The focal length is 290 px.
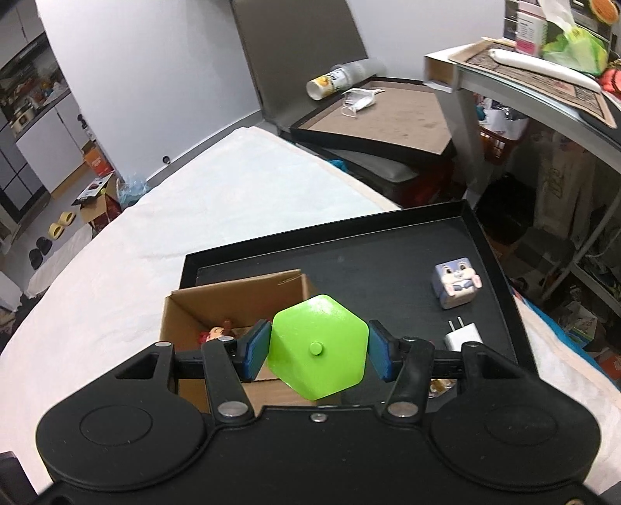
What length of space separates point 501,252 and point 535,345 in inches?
17.69

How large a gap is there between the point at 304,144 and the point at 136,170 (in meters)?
1.132

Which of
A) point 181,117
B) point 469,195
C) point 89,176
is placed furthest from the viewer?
point 89,176

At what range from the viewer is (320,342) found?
12.5 cm

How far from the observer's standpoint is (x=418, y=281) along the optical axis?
0.326 m

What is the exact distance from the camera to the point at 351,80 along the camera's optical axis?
2.235 feet

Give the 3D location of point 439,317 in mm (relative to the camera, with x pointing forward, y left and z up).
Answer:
(298, -134, -68)

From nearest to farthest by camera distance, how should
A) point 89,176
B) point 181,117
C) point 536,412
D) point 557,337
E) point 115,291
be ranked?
point 536,412, point 557,337, point 115,291, point 181,117, point 89,176

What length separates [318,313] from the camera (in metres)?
0.131

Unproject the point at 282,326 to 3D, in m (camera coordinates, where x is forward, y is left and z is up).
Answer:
(0.130, 0.016, -0.032)

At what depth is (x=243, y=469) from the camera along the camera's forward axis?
1.55 inches

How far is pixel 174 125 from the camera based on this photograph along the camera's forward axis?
1235mm

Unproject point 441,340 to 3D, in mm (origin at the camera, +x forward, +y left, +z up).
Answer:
(283, -133, -91)

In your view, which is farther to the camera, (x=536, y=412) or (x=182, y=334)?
(x=182, y=334)

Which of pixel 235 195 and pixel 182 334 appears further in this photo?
pixel 235 195

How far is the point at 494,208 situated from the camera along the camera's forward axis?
1.951 ft

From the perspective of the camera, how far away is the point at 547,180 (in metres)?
0.432

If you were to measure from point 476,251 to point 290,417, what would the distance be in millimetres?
350

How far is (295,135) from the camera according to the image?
1.897ft

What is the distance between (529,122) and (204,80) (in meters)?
1.408

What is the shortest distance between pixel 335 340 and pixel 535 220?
2.012 feet

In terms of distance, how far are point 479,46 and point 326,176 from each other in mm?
320

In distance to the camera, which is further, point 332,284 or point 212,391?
point 332,284
